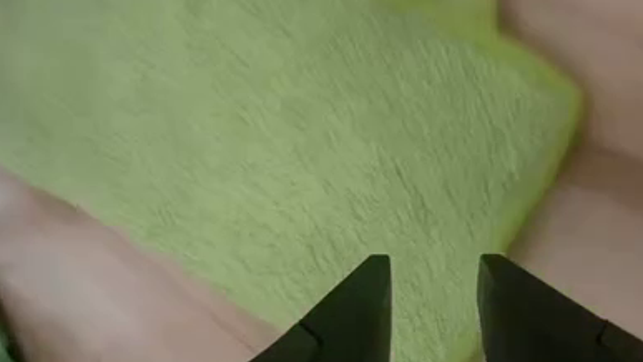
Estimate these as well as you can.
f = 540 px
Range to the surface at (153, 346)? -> 0.291 meters
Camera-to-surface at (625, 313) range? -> 0.134 meters
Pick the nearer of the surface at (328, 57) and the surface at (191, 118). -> the surface at (328, 57)
